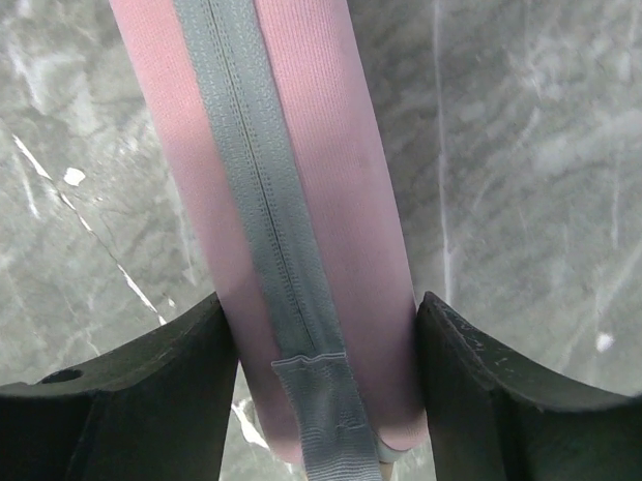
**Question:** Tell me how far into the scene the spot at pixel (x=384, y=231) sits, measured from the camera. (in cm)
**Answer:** 11.2 centimeters.

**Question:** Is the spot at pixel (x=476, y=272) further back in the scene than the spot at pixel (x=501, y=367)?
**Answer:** Yes.

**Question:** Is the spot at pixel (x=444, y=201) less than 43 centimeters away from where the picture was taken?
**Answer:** Yes.

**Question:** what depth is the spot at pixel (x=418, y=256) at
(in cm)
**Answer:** 18.9 centimeters.

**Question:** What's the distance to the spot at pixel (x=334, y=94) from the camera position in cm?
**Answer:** 10.0 centimeters.

